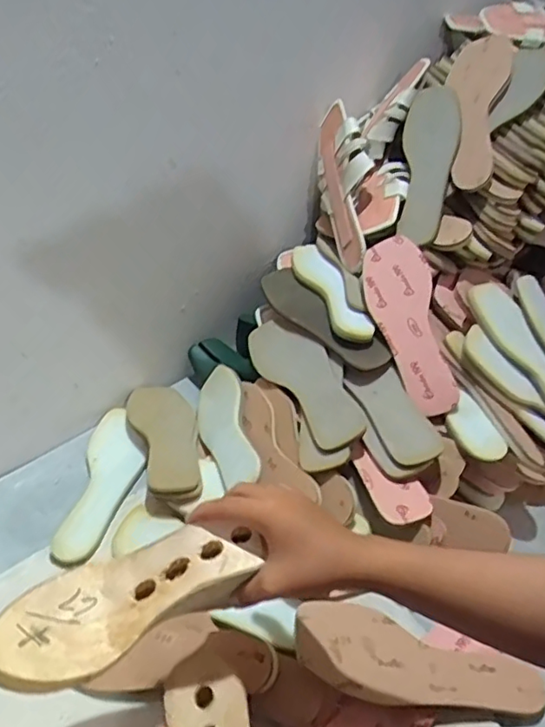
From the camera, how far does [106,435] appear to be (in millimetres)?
796

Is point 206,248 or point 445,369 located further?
point 206,248

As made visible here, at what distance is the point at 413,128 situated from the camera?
0.809 meters

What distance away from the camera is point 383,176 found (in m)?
0.808

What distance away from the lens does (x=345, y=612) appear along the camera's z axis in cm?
56.3

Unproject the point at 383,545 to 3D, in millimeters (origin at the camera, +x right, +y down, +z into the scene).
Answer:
(83, 137, 437)

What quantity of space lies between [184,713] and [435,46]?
88.4 centimetres

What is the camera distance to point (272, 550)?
17.21 inches

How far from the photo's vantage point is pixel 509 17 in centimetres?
68.9

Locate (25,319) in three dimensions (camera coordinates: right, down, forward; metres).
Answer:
(-0.288, -0.051, 0.679)

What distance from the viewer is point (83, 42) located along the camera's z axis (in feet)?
1.907

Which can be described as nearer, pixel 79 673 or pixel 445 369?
pixel 79 673

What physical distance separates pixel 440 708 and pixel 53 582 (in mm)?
355

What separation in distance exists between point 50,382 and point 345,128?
50.5 cm

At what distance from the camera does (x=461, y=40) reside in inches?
31.52

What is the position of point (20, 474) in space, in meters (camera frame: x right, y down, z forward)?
(-0.325, 0.143, 0.751)

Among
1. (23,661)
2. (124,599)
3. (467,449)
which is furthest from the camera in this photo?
(467,449)

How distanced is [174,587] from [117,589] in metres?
0.047

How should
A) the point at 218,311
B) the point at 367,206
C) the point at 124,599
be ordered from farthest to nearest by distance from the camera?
the point at 218,311, the point at 367,206, the point at 124,599

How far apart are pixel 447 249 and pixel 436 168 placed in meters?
0.167

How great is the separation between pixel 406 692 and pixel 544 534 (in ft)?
0.929

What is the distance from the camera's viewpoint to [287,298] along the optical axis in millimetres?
794

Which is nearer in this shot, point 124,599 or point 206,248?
point 124,599
